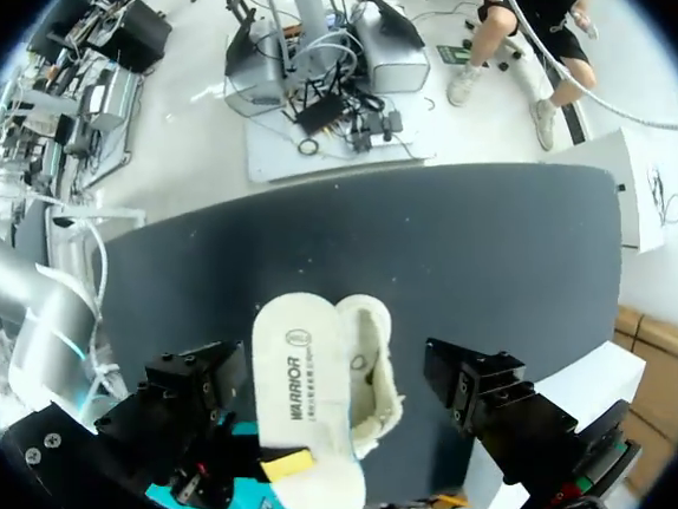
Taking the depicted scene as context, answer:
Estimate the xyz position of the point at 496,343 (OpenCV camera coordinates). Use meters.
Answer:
(0.239, 0.132, 0.306)

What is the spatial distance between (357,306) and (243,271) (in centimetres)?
16.6

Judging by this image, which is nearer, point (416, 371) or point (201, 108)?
point (416, 371)

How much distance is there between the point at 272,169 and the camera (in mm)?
973

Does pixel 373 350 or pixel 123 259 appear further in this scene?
pixel 123 259

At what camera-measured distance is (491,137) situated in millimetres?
951

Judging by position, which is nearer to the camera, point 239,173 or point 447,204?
point 447,204

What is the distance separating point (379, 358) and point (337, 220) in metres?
0.17

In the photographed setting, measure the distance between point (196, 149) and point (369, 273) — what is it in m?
1.21

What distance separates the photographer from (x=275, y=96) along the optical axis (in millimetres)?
831

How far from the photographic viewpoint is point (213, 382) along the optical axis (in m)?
0.07

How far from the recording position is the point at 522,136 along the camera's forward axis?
3.061 ft

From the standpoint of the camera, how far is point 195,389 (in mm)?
59

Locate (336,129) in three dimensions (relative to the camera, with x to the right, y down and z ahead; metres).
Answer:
(-0.009, -0.508, 0.925)

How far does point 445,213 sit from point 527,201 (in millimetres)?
143

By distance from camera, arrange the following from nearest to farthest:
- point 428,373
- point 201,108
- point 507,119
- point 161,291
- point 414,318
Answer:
point 428,373, point 414,318, point 161,291, point 507,119, point 201,108

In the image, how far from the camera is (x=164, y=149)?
1081 millimetres

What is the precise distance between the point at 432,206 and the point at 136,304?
538mm

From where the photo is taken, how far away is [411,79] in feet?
2.60

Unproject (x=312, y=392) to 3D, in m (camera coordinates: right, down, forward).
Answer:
(-0.017, 0.093, 0.150)

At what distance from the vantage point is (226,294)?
335 millimetres

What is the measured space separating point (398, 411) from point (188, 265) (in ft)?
1.16

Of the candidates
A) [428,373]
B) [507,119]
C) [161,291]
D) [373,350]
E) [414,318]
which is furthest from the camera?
[507,119]
